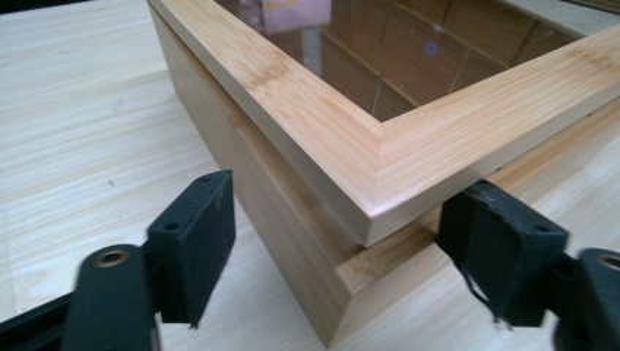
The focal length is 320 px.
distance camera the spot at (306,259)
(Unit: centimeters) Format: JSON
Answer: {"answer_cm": 9.9}
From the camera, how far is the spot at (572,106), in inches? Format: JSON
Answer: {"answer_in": 3.4}
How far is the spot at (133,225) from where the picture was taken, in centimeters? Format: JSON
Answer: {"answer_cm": 18.5}
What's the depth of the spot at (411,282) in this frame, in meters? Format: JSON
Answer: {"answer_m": 0.138}
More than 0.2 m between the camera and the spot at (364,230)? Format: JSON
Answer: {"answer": false}
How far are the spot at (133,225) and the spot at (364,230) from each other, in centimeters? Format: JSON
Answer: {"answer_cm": 16.8}
